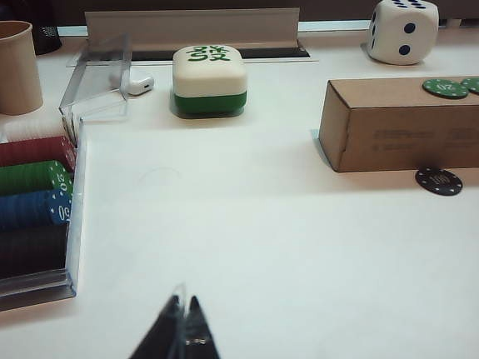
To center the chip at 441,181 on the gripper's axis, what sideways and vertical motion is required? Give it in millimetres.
Right by 206 mm and down by 104 mm.
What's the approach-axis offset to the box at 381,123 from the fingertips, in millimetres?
241 mm.
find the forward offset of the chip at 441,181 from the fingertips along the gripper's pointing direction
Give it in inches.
8.9 in.
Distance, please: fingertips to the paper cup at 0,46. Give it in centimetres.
41.1 cm.
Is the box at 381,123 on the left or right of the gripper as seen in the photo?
Right.
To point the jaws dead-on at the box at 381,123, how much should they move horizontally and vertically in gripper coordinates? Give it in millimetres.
Right by 148 mm and down by 53 mm.
